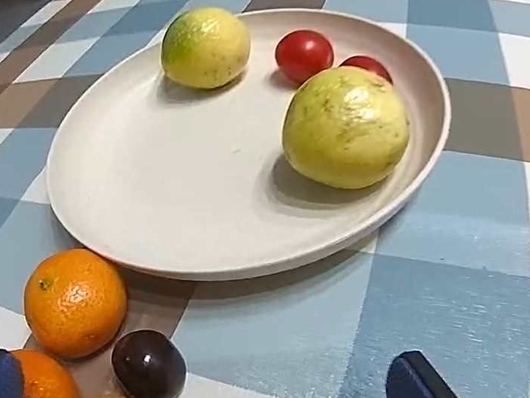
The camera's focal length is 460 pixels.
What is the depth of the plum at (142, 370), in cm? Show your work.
True size: about 2.3 cm
Endpoints: (118, 383), (180, 352)
Size in the image = sqrt((180 - 118)^2 + (383 - 352)^2) = 69 px
Depth = focal length * true size / size in the image = 460 * 2.3 / 69 = 15.3 cm
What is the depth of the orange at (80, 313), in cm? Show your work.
True size: about 3.9 cm
Endpoints: (52, 255), (98, 349)
Size in the image = sqrt((98 - 52)^2 + (349 - 255)^2) = 105 px
Depth = focal length * true size / size in the image = 460 * 3.9 / 105 = 17.1 cm
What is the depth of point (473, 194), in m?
0.173
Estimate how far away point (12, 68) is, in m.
0.408
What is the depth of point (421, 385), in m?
0.093
